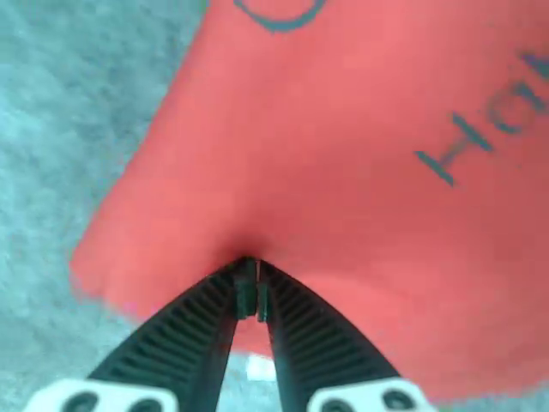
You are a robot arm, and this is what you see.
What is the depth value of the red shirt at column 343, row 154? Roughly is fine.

About 13 centimetres.

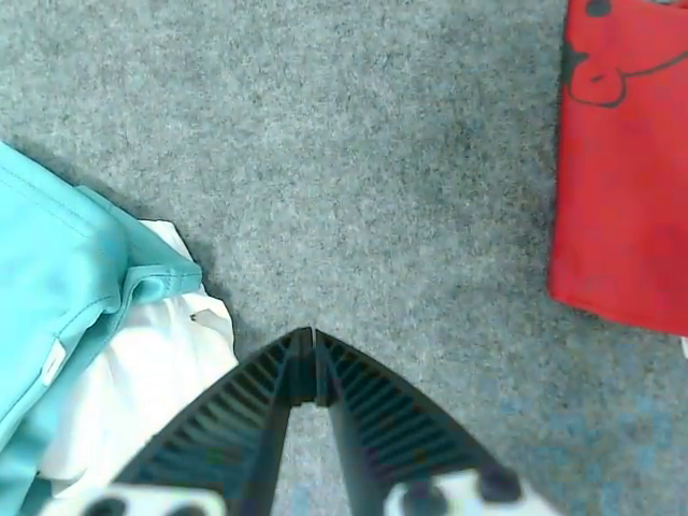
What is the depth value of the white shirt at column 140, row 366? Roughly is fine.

About 22 centimetres.

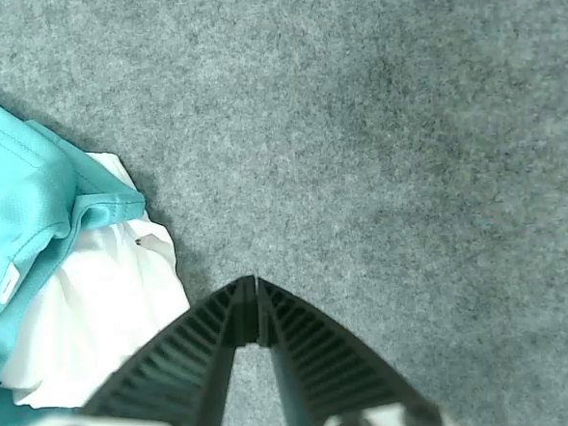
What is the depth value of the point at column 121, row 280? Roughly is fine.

About 22 centimetres.

